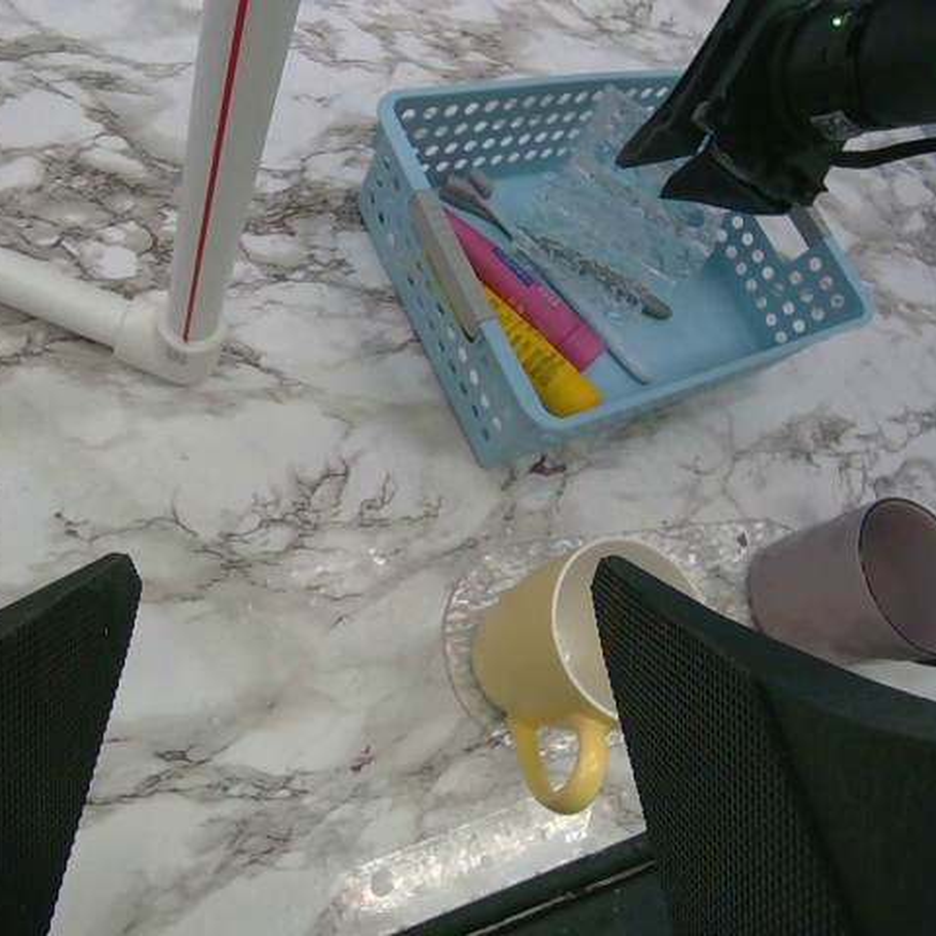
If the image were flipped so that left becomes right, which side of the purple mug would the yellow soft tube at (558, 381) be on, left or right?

Right.

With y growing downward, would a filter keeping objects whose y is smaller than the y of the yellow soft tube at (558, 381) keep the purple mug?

No.

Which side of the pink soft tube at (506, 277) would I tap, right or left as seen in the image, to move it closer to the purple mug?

Left.

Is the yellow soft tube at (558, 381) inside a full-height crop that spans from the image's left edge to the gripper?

No.

